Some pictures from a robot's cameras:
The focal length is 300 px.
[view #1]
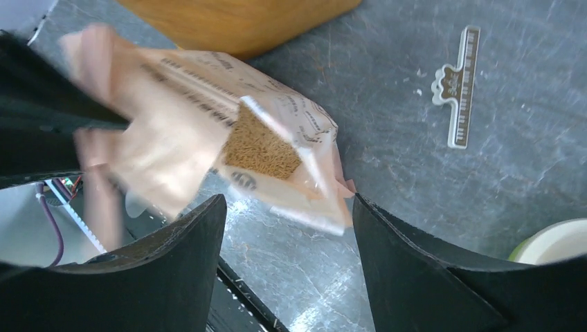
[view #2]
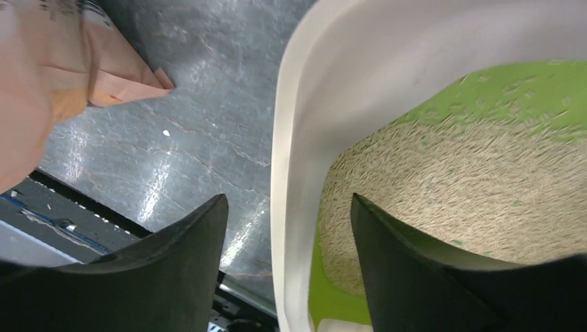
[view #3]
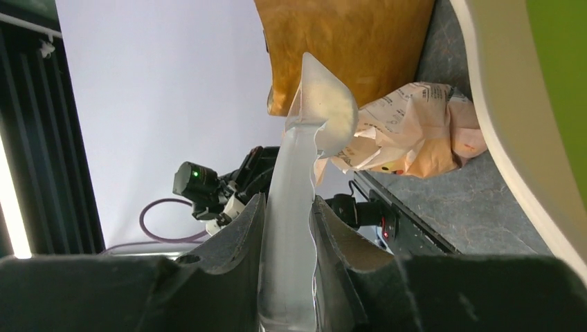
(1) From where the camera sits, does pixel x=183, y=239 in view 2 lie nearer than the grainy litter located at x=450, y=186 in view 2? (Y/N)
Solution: Y
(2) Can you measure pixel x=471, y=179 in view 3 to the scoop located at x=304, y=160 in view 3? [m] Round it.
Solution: 0.35 m
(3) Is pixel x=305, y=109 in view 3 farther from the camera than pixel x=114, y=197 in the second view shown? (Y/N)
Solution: N
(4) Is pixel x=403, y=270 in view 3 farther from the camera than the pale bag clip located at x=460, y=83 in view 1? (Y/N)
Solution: N
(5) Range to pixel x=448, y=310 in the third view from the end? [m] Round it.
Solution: 0.06 m
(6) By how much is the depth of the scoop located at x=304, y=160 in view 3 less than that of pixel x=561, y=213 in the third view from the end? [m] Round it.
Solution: 0.18 m
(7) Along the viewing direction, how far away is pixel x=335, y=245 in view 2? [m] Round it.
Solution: 0.33 m
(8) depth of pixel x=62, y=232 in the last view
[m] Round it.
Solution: 2.20 m
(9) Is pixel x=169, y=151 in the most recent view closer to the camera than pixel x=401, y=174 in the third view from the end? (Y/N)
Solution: N
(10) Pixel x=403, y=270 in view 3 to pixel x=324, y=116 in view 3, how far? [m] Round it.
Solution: 0.14 m
